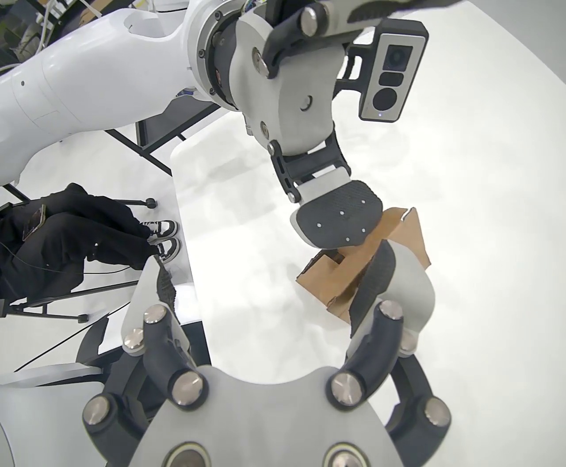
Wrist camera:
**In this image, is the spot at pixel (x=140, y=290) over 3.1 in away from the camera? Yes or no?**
Yes.

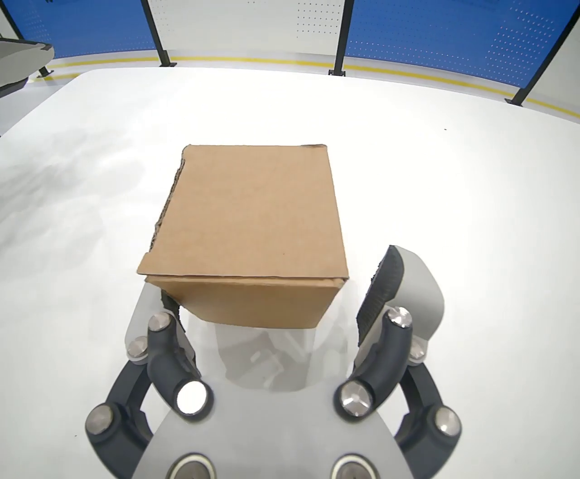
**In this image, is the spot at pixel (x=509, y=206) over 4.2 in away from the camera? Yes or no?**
Yes.

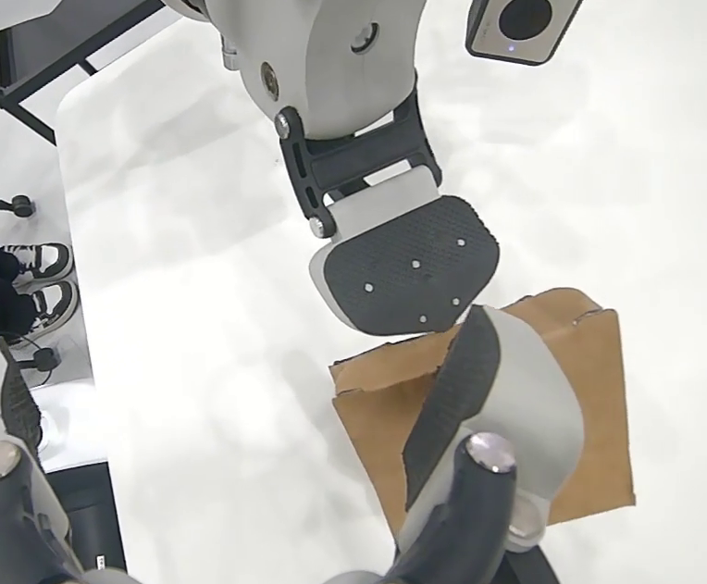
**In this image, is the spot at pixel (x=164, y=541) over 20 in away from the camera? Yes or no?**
No.

